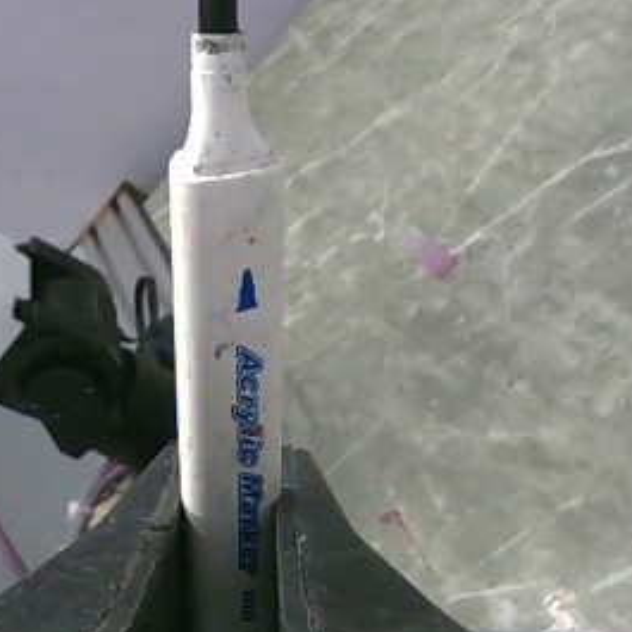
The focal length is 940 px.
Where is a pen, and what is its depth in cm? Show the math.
Position in the image: (227, 170)
Edge pixels: (177, 366), (280, 366)
Size in the image = 280 − 177 = 103 px
Physical size ≈ 1.2 cm
Distance from the camera = focal length × physical size ÷ size in the image = 940 × 1.2 ÷ 103 = 11.0 cm
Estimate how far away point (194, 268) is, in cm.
10.4
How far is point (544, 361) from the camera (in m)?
0.418
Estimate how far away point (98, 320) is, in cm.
48.9
